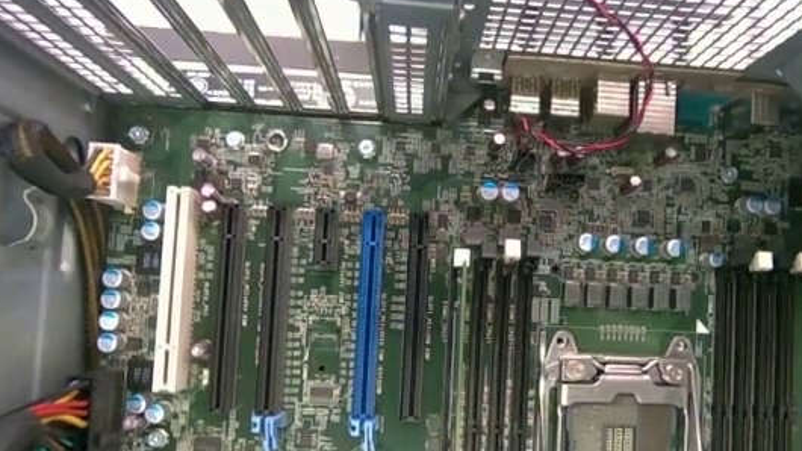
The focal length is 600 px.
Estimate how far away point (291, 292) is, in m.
0.27
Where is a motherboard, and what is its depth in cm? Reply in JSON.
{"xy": [371, 315], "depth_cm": 26.2}
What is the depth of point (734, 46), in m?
0.23
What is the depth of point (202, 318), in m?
0.26
